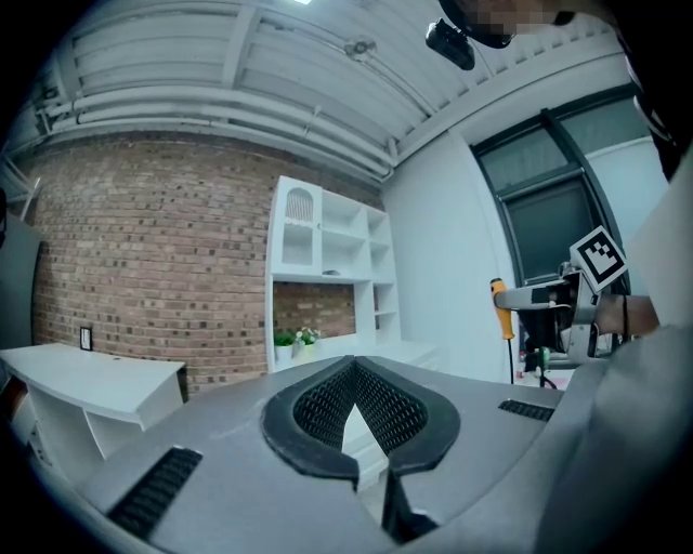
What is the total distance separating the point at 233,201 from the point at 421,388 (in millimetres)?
1441

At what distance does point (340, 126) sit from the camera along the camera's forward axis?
1406 millimetres

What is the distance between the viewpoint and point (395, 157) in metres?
1.561

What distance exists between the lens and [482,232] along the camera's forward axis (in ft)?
3.442

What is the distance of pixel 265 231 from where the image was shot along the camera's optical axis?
1.130 metres

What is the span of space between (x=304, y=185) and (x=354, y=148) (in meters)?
0.893

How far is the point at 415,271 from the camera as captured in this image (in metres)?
1.536

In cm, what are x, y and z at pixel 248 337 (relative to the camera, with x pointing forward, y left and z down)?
(94.4, 67.1, 40.3)

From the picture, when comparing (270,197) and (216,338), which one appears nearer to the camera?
(216,338)

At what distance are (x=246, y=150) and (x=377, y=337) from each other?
2.023 m

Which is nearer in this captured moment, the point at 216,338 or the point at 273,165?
the point at 216,338

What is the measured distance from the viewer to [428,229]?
143.9cm

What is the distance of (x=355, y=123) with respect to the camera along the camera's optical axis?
139.2 centimetres

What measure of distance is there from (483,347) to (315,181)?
204.3 cm

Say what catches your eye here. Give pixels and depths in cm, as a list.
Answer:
- screwdriver (501, 313): 19.4 cm

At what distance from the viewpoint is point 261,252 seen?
1090mm

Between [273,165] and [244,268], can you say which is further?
[273,165]

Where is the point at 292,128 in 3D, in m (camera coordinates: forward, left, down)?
(1.066, 0.486, -1.256)
